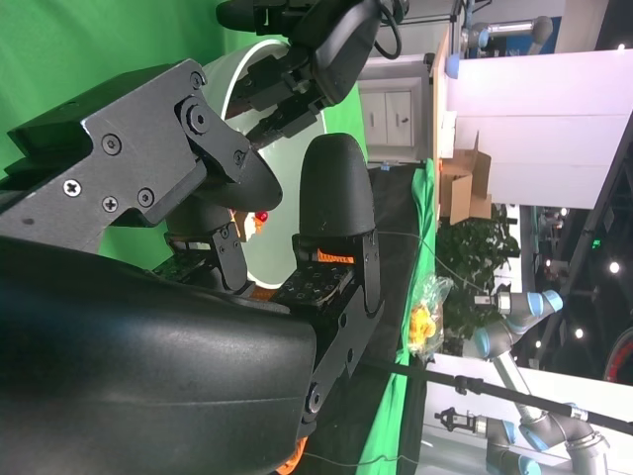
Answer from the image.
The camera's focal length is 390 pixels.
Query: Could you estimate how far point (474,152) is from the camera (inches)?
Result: 99.6 in
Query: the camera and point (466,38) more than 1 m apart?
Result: yes
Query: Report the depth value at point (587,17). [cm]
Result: 395.2 cm
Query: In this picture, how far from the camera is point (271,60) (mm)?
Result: 334 mm
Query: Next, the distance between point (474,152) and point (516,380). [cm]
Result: 154.1 cm
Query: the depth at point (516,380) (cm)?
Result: 150.0 cm
